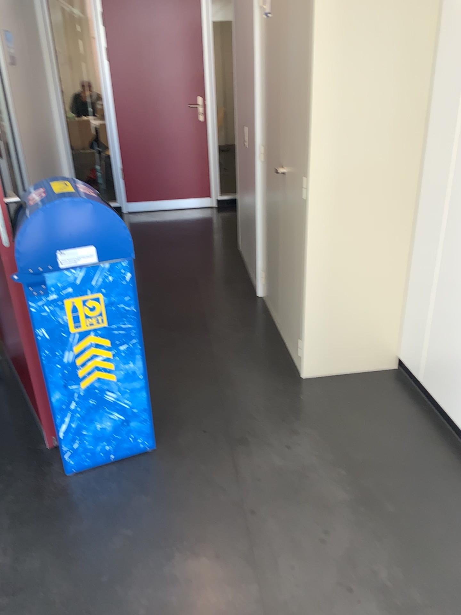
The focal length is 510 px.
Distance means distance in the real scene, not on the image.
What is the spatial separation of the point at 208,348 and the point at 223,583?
1439 mm

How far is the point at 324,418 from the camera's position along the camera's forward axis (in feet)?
7.55

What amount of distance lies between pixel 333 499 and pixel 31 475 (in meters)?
1.19

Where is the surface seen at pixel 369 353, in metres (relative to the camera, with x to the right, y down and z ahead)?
(0.70, 0.24, 2.58)

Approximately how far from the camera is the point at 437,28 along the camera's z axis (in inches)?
77.1

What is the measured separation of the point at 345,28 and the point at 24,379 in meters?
1.95

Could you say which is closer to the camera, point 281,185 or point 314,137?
point 314,137

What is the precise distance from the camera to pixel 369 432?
2.20 metres

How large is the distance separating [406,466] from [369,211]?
42.6 inches

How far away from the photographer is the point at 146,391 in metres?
2.29

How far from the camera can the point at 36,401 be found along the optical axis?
85.4 inches

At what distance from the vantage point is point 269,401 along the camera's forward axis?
7.99 ft

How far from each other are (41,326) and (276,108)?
164cm

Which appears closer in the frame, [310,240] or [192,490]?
[192,490]

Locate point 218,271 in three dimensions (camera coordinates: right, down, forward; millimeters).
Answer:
(-100, -263, 3922)

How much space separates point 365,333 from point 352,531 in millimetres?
1037

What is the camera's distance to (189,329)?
308cm

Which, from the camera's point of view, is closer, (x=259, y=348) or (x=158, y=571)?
(x=158, y=571)

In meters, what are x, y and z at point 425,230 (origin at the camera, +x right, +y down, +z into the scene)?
(0.84, -0.32, 2.20)

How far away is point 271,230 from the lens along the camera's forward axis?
118 inches

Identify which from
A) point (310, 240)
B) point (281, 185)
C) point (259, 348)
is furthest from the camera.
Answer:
point (259, 348)

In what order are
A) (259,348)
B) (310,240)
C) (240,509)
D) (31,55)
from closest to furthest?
1. (240,509)
2. (310,240)
3. (259,348)
4. (31,55)

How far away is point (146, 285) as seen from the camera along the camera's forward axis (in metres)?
3.72
